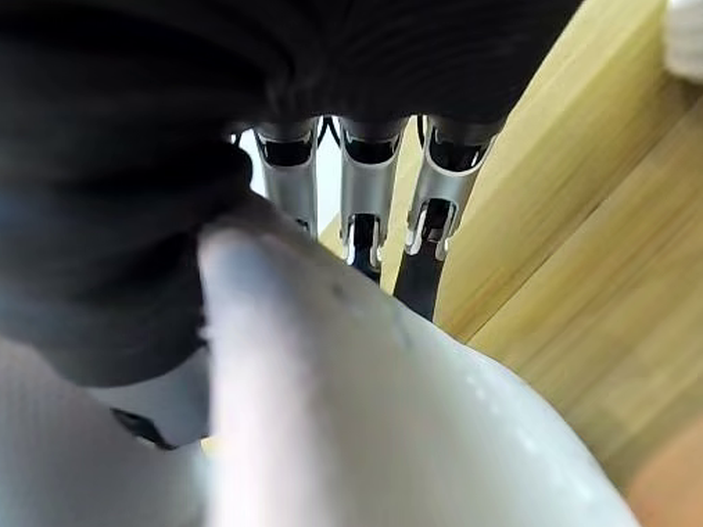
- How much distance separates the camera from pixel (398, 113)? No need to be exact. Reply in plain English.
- The camera is separated from pixel (398, 113) by 75 millimeters.
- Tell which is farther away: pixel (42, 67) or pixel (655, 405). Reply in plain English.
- Seen from the camera, of pixel (42, 67) and pixel (655, 405) the further one is pixel (655, 405).
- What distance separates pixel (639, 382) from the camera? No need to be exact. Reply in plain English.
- Relative to the camera, pixel (639, 382) sits at a depth of 107 millimeters.
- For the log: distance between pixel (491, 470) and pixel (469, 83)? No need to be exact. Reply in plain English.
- The distance of pixel (491, 470) from pixel (469, 83) is about 59 millimeters.
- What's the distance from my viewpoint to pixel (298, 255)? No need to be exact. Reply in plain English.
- The distance between the lens and pixel (298, 255) is 66 millimeters.
